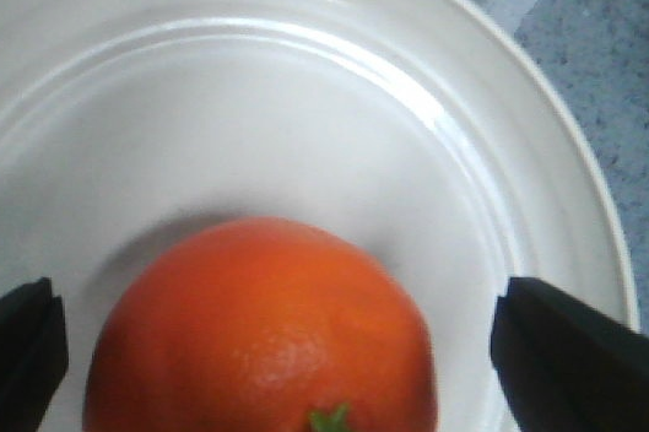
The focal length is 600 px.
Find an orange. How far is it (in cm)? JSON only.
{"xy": [260, 361], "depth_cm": 9.7}
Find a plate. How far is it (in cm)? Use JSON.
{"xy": [254, 95], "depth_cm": 16.5}
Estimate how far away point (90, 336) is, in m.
0.144
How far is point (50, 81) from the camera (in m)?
0.148
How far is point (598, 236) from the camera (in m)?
0.167
